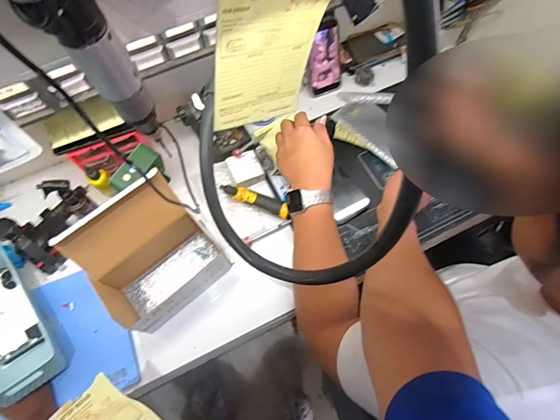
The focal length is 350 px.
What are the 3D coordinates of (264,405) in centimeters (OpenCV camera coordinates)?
(-5.4, 68.5, 121.9)

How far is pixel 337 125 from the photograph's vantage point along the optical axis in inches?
27.99

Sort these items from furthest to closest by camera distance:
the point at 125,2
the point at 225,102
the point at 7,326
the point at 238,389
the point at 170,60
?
the point at 238,389 → the point at 7,326 → the point at 170,60 → the point at 225,102 → the point at 125,2

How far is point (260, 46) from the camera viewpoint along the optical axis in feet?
1.034

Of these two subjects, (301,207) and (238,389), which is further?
(238,389)

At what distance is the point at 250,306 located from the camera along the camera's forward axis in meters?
0.613

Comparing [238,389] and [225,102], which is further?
[238,389]

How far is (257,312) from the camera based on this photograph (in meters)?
0.610

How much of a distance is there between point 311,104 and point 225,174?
0.251 meters

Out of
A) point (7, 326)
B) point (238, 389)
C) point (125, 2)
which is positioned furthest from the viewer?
point (238, 389)

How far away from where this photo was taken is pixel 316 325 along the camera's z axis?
537mm

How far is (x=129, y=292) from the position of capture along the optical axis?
1.961 feet

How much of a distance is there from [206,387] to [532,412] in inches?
43.48

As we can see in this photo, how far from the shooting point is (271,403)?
4.020 ft

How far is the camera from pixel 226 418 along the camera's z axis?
1.175 m

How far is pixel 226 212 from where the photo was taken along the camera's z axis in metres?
0.673

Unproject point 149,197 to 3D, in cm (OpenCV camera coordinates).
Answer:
(-19.6, -1.9, 52.1)

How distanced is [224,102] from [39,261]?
48.8 cm

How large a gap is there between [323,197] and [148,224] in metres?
0.278

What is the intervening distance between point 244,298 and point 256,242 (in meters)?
0.102

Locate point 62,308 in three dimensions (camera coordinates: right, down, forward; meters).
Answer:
(-0.373, 0.168, 0.596)

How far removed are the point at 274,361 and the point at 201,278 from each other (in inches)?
32.59
